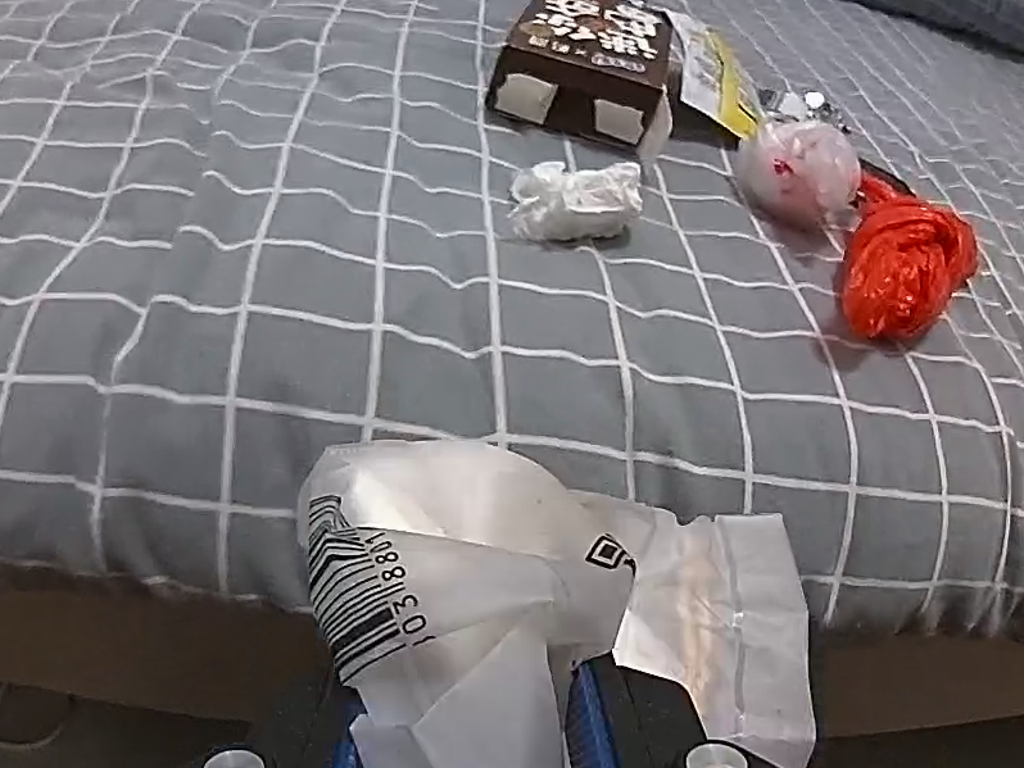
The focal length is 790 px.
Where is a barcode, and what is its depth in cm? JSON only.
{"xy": [366, 609], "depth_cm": 9.7}
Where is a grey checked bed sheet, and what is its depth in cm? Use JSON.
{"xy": [89, 204], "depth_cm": 31.9}
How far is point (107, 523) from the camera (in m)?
0.26
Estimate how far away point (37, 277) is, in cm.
28.6
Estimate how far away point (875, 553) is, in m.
0.29
